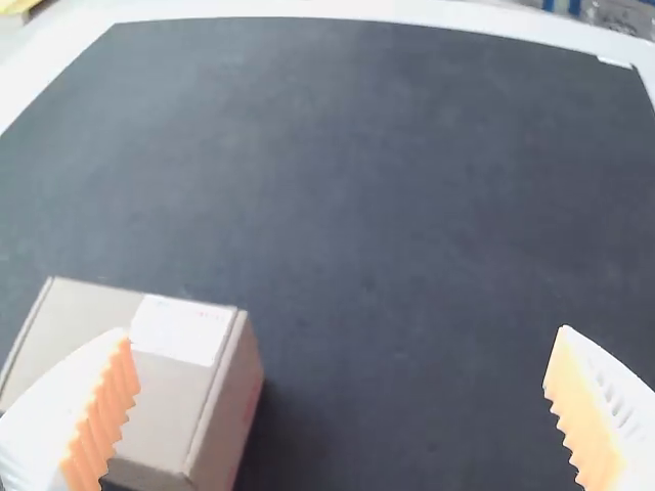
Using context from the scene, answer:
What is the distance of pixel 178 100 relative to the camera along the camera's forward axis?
0.736m

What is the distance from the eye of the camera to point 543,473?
367mm

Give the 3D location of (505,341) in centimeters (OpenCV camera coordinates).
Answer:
(14.3, 7.0, 45.3)

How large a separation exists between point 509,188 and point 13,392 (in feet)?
1.696

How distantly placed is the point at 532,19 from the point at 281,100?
0.536 meters

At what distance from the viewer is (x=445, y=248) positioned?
1.726ft

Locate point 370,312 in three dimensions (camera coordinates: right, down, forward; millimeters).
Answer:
(30, 47, 480)

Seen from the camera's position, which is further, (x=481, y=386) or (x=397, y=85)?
(x=397, y=85)

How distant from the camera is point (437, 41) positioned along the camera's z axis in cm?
82.1

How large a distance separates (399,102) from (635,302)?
1.284 ft

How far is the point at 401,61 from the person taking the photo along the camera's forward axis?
30.50 inches

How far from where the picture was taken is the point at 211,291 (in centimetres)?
50.3

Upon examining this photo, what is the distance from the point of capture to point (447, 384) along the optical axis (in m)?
0.429

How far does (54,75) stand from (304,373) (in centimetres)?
78.0

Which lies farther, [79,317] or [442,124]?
[442,124]

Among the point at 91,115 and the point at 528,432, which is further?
the point at 91,115

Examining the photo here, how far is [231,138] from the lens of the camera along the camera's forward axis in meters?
0.662
